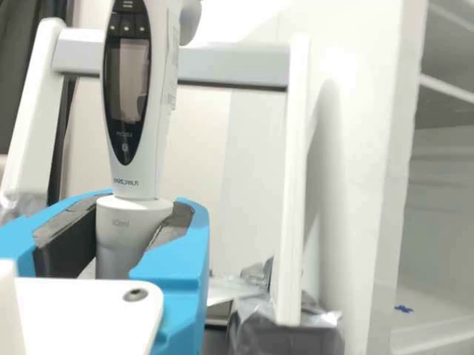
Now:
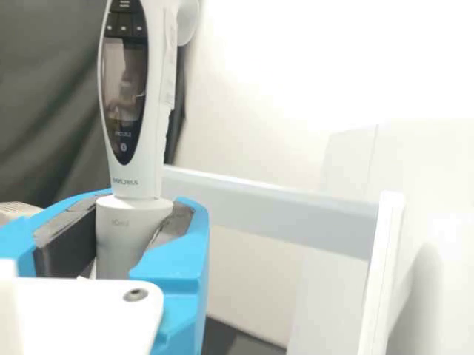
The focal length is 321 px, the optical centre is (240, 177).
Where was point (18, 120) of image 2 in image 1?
out of view
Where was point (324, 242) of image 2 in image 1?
[252, 78]
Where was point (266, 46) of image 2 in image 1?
out of view
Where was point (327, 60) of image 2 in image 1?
[223, 11]
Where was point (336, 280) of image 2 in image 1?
[256, 155]
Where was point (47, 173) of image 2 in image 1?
out of view
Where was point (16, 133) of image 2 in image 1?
out of view
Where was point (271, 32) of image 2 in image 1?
out of view
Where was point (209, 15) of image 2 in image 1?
out of view
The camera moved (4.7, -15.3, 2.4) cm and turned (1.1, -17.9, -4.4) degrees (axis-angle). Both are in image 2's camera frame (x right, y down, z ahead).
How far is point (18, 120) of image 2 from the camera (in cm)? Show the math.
Match in image 1: out of view, so can't triangulate
Estimated depth ≈ 96.9 cm
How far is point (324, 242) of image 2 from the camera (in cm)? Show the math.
Match in image 1: (252, 78)
Lens distortion: small
With the camera's turn undone = (252, 78) rotated by (-1.1, 17.9, 4.4) degrees = (365, 84)
Disparity in y = 84 - 242 = -158 px
Pixels from centre = 84 - 177 = -93 px
Depth = (focal length · move down - pixels from centre · move ahead) / disparity = (321 · (-15.3) - (-93) · 2.4) / (-158) = (-4911.3 - (-223.2)) / (-158) = -4688.1 / (-158) = 29.7 cm
